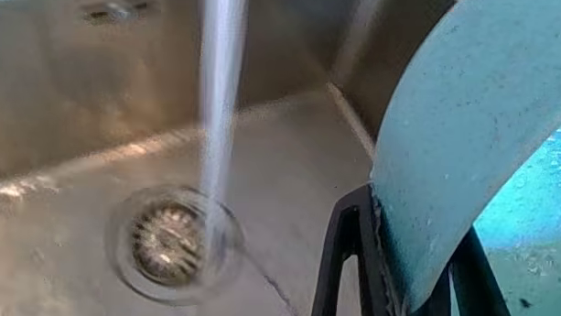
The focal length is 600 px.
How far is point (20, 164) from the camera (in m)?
0.511
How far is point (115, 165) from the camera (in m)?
0.563
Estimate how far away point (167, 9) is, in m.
0.442
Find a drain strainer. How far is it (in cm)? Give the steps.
Location: (167, 264)
Endpoints: (116, 212), (227, 277)
Size in the image = sqrt((227 - 116)**2 + (277 - 212)**2) = 129 px
True size ~ 11.7 cm
Distance from the camera = focal length * true size / size in the image = 600 * 11.7 / 129 = 54.4 cm
